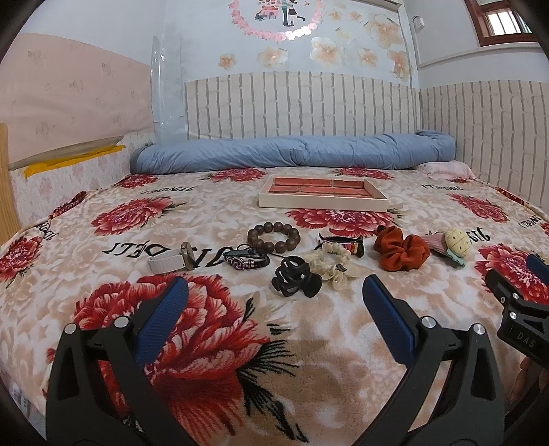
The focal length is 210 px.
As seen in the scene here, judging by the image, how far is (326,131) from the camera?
1.383 metres

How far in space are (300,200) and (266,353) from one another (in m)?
0.387

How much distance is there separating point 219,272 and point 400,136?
4.123 ft

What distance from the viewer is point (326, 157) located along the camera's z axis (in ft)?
3.351

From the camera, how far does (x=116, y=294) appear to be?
0.216 m

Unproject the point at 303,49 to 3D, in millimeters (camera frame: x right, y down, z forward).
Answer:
(203, -1195, 1136)

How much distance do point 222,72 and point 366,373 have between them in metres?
1.637

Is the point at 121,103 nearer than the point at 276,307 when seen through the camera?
No

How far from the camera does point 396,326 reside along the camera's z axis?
0.069 metres

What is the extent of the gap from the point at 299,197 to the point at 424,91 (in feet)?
5.293

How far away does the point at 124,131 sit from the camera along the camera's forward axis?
934mm

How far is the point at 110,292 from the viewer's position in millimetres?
218

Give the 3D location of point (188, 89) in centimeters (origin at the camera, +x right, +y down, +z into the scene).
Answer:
(-62.1, -93.8, 123.7)

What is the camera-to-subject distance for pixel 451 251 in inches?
10.39

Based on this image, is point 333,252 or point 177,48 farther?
point 177,48

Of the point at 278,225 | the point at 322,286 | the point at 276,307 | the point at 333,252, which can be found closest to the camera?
the point at 276,307

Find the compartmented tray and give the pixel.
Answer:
(323, 195)

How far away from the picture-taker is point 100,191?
737 millimetres
